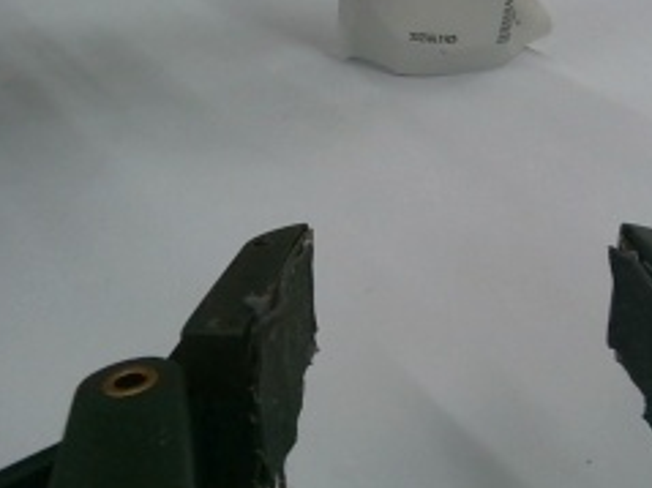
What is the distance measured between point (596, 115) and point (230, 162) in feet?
0.477

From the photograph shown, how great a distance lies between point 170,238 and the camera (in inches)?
8.02

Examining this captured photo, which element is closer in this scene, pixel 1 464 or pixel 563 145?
pixel 1 464

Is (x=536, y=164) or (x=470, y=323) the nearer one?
(x=470, y=323)

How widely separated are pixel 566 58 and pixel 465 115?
0.067 metres

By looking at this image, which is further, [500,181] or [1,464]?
[500,181]

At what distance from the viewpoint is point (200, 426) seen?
75mm

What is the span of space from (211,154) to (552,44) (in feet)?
0.542

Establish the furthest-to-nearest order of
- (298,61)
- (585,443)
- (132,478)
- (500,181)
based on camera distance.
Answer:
(298,61) → (500,181) → (585,443) → (132,478)

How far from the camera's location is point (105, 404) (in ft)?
0.222

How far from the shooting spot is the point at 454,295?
0.174 metres

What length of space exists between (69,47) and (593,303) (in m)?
0.266

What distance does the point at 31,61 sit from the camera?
0.295 metres

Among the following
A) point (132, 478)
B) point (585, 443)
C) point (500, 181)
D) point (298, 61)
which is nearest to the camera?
point (132, 478)

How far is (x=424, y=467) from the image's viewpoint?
14.0cm

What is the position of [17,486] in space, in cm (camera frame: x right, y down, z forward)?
(-3.2, 2.5, 6.8)

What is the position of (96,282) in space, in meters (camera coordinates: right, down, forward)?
(-0.069, 0.012, 0.194)

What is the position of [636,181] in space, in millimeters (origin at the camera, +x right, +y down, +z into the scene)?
(112, -23, 199)

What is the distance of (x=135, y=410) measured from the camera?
0.218ft

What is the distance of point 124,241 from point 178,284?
0.029 metres

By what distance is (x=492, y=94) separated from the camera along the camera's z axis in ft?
0.800

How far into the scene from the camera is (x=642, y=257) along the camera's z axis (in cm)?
8.4

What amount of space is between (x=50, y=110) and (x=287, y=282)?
0.216 metres
